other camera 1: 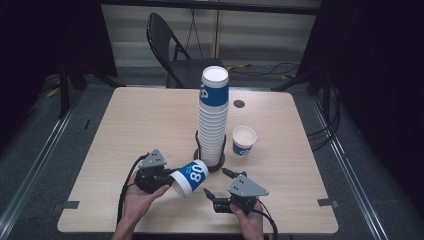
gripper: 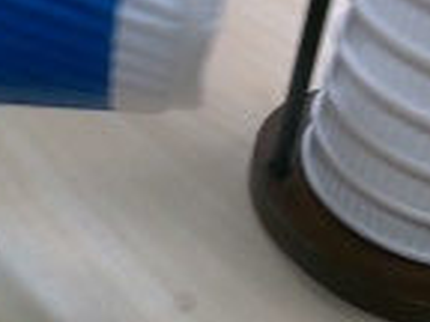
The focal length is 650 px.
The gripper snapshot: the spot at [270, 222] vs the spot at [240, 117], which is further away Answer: the spot at [240, 117]
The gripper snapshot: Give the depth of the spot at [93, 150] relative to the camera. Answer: 23.0 cm
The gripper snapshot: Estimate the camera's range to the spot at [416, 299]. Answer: 18.6 cm
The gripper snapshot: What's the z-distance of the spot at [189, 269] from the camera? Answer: 19.6 cm
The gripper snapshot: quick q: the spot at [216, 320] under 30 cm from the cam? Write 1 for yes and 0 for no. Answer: 1
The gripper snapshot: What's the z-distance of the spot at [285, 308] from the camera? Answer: 19.1 cm
